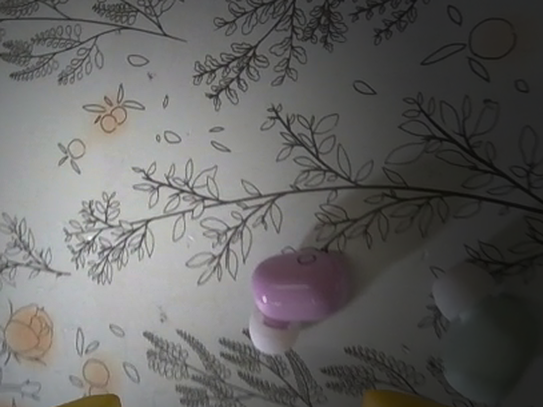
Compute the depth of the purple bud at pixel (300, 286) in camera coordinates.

11.2 centimetres.

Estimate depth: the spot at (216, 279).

13.3 centimetres.

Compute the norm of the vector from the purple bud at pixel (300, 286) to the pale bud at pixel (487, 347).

4.2 centimetres.

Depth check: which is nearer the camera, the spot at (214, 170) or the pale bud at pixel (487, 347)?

The pale bud at pixel (487, 347).

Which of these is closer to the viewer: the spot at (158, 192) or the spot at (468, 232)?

The spot at (468, 232).

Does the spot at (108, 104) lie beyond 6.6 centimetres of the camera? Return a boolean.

True

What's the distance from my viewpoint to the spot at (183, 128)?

13.6 centimetres.

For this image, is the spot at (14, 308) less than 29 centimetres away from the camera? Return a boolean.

True

